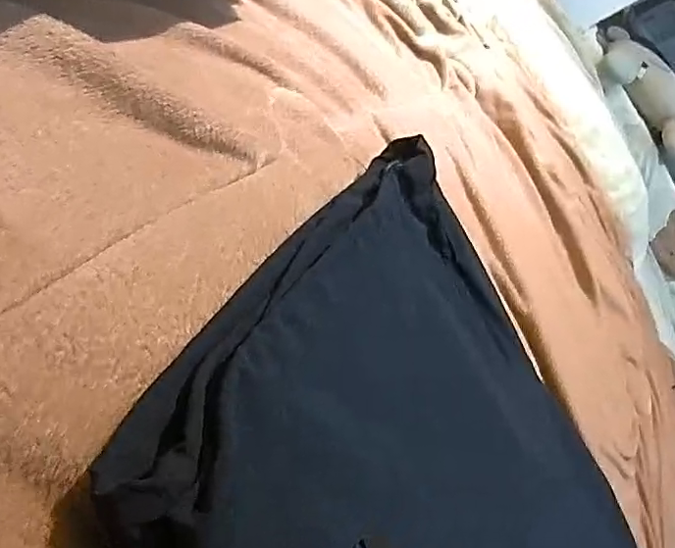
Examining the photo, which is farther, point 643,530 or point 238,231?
point 643,530

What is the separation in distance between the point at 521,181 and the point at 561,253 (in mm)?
78

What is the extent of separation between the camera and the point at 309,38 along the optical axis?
0.321m

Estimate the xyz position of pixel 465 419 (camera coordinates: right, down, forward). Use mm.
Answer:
(51, 55, 228)

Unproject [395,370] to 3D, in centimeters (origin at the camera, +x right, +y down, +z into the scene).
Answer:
(2.0, 3.2, 20.5)

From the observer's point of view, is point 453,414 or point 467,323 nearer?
point 453,414

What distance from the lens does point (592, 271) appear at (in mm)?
572

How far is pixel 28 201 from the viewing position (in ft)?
0.401

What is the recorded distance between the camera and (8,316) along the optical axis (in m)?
0.104

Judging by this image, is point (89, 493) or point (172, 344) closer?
point (89, 493)

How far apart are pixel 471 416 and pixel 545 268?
0.292m

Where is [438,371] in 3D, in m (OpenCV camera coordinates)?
(0.038, 0.036, 0.226)

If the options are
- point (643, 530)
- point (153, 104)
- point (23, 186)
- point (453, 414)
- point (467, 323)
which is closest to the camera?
point (23, 186)

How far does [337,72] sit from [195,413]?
0.246 meters

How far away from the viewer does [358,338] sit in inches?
7.68

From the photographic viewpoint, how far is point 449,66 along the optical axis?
523 mm

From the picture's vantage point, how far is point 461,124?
0.497 metres

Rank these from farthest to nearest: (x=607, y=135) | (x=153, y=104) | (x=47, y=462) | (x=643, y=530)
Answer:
(x=607, y=135) → (x=643, y=530) → (x=153, y=104) → (x=47, y=462)

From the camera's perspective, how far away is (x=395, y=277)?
23.1cm

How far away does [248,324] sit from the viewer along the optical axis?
0.157 m

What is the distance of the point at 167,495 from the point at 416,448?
4.18 inches

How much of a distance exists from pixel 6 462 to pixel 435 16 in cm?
54.9

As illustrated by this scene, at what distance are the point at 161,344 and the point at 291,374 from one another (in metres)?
0.040
